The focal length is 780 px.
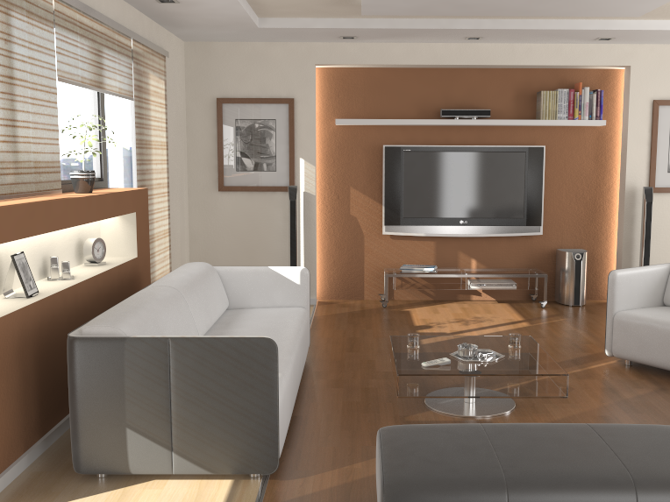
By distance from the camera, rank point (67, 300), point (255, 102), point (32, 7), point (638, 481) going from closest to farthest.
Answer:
1. point (638, 481)
2. point (32, 7)
3. point (67, 300)
4. point (255, 102)

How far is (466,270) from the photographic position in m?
7.58

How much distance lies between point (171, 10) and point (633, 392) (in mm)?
4218

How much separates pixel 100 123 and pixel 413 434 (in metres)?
3.70

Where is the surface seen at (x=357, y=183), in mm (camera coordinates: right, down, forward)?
(225, -672, 7753)

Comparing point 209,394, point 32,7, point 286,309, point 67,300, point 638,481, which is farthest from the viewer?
point 286,309

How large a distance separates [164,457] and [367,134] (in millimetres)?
4882

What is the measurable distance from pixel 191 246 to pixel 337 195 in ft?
4.96

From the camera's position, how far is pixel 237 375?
3.33 m

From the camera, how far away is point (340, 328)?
653cm

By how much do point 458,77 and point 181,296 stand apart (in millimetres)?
4282

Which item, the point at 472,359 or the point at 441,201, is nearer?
the point at 472,359

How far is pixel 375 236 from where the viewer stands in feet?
25.6

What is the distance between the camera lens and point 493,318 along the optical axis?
6.93 m

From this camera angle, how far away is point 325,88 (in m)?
7.65

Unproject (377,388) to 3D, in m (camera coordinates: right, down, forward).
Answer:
(0.26, 0.86, 4.82)

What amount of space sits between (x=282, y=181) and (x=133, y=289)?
248cm

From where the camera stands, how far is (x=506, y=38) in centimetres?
700

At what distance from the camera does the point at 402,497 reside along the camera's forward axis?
2.60 metres

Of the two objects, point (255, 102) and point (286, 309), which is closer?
point (286, 309)

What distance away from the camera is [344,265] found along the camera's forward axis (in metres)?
7.85

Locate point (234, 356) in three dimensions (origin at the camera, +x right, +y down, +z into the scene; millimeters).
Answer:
(-426, 448, 3326)

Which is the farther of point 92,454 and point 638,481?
point 92,454
